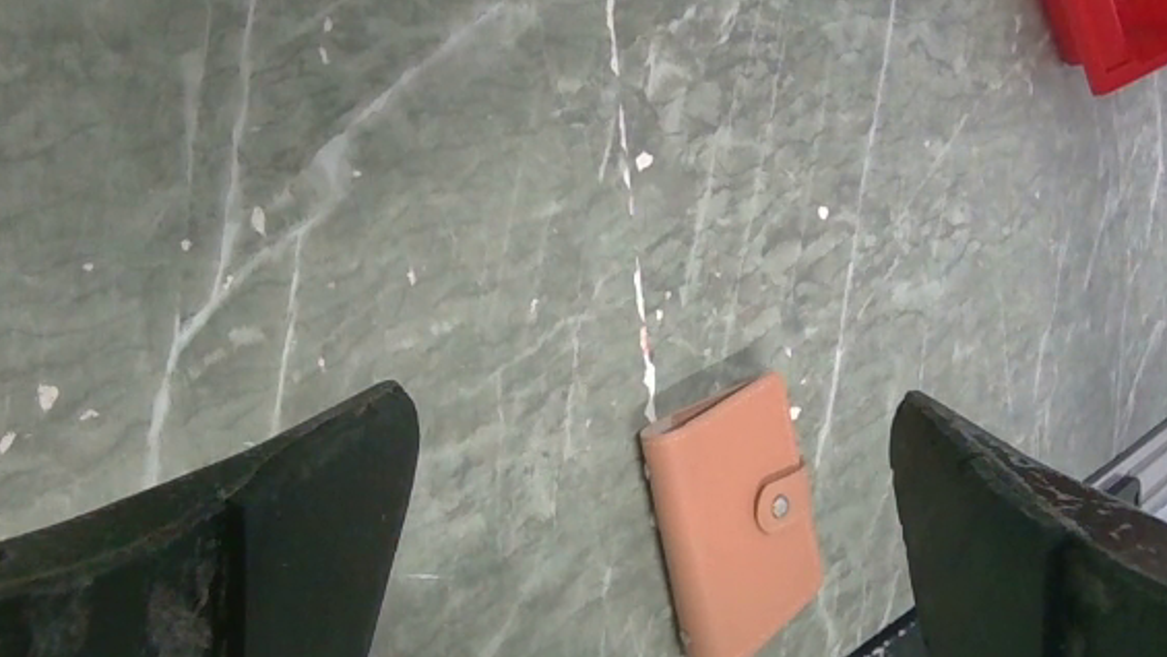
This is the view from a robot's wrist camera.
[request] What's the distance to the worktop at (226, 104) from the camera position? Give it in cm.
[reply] 24.3 centimeters
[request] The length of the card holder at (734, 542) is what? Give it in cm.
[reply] 11.8 centimeters
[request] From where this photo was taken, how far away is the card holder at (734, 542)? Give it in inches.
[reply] 14.2 inches
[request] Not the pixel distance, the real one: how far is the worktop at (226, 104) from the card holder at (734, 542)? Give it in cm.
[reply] 24.2 centimeters
